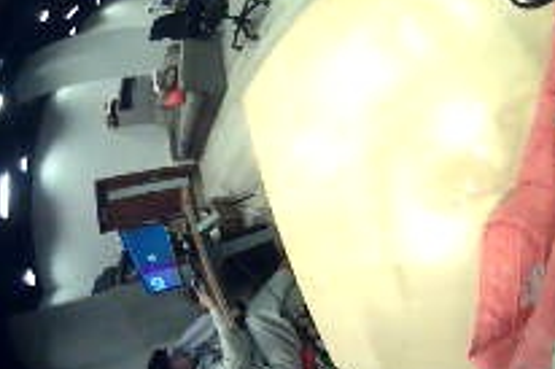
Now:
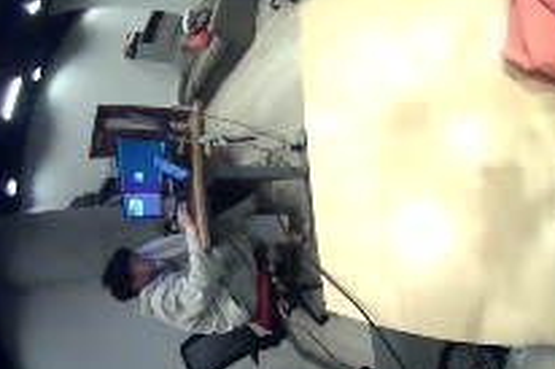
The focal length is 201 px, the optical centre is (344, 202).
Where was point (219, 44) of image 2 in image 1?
[194, 97]
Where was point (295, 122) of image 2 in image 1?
hidden
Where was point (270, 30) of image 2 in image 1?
[240, 73]
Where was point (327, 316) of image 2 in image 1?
hidden
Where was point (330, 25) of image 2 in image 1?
[277, 131]
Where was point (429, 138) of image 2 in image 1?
[417, 307]
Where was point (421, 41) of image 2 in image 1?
[393, 179]
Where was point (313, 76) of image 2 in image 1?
[279, 201]
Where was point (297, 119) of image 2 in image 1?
hidden
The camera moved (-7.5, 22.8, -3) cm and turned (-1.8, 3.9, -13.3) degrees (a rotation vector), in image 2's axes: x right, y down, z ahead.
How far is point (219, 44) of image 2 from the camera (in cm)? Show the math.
In image 1: (194, 97)
Lens distortion: too large to triangulate
Depth by eye ≈ 189.6 cm
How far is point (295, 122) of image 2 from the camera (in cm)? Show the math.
In image 1: hidden, so can't triangulate
Depth by eye ≈ 157.9 cm
